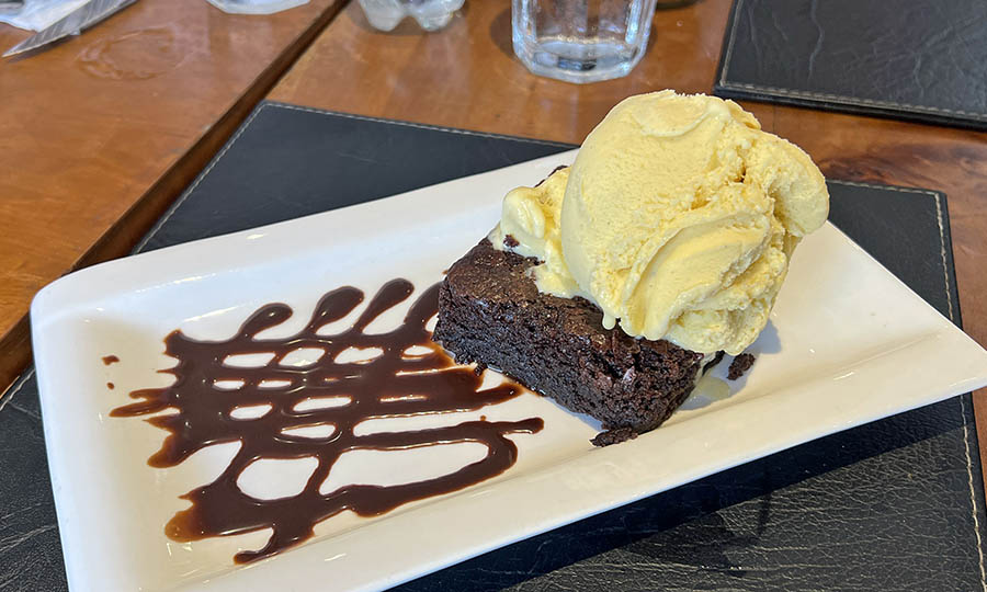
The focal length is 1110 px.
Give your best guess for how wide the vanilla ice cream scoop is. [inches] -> Approximately 3.3 inches
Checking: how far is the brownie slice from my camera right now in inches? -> Approximately 11.3 inches
